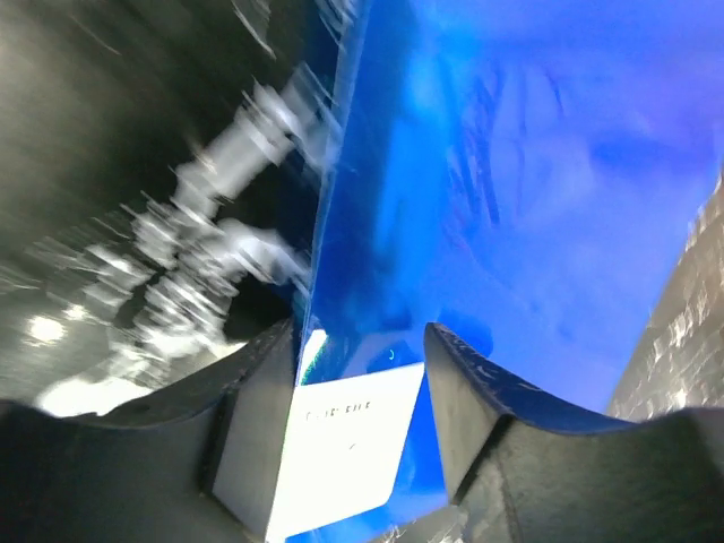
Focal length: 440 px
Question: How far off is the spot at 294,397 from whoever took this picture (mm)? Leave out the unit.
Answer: 147

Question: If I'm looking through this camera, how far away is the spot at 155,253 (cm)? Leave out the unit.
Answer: 11.8

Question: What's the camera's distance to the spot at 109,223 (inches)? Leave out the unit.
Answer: 4.3

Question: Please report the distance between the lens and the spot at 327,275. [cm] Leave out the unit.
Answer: 14.6

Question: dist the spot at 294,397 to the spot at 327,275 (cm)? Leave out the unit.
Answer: 4.2

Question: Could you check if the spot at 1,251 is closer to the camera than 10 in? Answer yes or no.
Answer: yes

